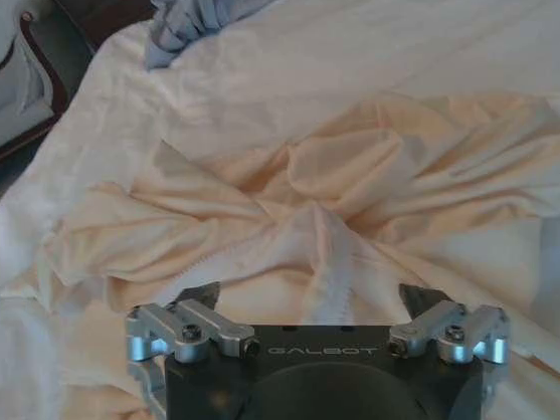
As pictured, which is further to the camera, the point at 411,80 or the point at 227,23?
the point at 227,23

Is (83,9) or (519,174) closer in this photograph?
(519,174)

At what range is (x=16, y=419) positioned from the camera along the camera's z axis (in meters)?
0.354

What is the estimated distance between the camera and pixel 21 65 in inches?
103.89

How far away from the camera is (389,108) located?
1.114 feet

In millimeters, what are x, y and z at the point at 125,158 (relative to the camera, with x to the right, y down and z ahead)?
(-241, -81, 614)

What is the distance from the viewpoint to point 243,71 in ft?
2.126

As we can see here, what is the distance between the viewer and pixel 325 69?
1.730 ft

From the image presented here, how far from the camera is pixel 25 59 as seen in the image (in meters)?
2.588

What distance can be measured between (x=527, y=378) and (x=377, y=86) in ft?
1.099

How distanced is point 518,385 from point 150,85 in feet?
2.733

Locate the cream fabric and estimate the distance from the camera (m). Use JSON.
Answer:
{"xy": [324, 247], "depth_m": 0.235}

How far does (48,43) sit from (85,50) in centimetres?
51.0

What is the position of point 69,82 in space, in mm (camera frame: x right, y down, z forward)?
(-1466, -890, 2735)

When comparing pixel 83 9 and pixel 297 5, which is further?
pixel 83 9

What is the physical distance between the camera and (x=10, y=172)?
324.4 cm

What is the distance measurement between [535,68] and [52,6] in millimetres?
3132

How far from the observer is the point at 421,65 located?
42.5 cm
